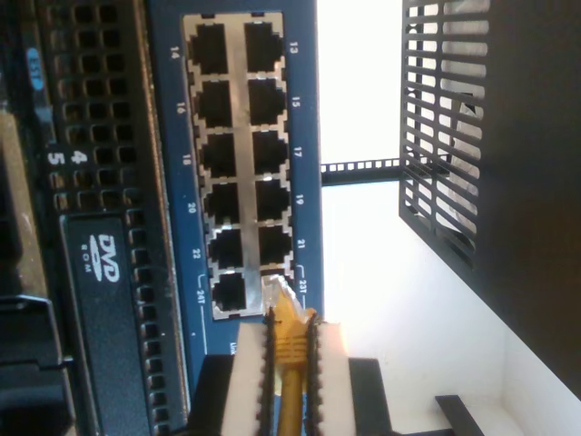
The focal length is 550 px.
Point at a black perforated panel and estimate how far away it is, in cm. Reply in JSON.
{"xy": [454, 136], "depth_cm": 44.8}
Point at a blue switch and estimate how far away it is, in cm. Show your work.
Pixel: (173, 163)
Endpoints: (168, 194), (320, 190)
Span in pixels = √((320 - 168)² + (194 - 190)²) = 152 px
Real span ≈ 4.3 cm
Depth = focal length × real span / span in pixels = 550 × 4.3 / 152 = 15.6 cm
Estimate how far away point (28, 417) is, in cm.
15.9
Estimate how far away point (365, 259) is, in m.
2.329
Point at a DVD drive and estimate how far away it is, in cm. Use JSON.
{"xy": [110, 255], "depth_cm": 14.8}
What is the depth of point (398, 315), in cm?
260.9
